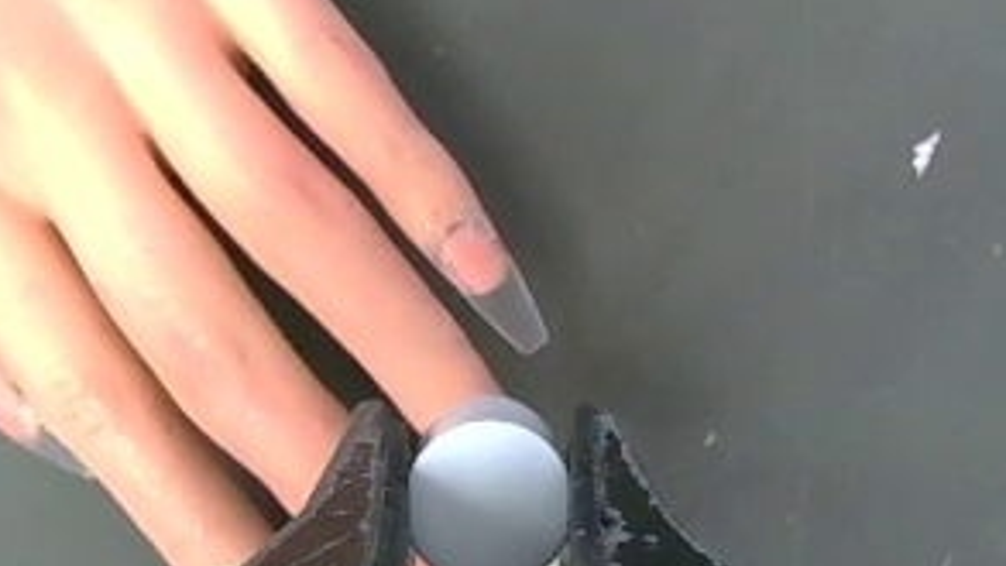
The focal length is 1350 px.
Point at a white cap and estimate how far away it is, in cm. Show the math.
Position in the image: (489, 485)
Endpoints: (410, 493), (564, 493)
Size in the image = 564 - 410 = 154 px
Actual size: about 1.4 cm
Distance from the camera = focal length * actual size / size in the image = 1350 * 1.4 / 154 = 12.3 cm
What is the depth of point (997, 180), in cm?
19.3
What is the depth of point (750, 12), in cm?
20.4
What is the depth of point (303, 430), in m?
0.184
